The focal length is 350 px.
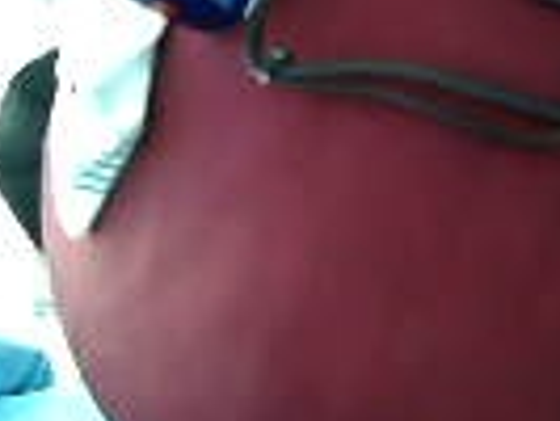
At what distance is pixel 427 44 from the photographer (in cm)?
10.4

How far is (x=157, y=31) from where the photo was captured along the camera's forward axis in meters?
0.208

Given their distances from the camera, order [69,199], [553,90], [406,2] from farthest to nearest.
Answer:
[69,199]
[406,2]
[553,90]

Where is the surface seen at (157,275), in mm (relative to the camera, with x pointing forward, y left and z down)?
(184, 66, 38)

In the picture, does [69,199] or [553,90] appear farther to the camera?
[69,199]

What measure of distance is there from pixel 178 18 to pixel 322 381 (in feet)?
0.589

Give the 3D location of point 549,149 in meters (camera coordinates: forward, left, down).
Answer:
(0.077, -0.075, -0.012)

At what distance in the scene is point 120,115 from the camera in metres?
0.206

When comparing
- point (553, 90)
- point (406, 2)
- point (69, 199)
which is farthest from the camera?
point (69, 199)

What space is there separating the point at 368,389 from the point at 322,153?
3.40 inches

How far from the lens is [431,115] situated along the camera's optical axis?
0.099m

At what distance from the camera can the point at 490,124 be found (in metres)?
0.087

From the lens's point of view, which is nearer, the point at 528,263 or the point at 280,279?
the point at 528,263

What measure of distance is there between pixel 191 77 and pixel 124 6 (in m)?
0.111

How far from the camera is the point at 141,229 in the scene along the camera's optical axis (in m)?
0.201

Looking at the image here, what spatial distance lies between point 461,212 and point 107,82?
0.741 ft

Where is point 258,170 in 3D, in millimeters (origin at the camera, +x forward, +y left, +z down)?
(146, 9, -17)

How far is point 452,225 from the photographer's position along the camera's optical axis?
9.5 cm

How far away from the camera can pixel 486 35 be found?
3.52 inches

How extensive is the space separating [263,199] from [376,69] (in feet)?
0.226

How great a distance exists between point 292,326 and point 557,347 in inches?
3.45

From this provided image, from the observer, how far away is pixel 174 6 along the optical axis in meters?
0.149

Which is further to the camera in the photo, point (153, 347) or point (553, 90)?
point (153, 347)
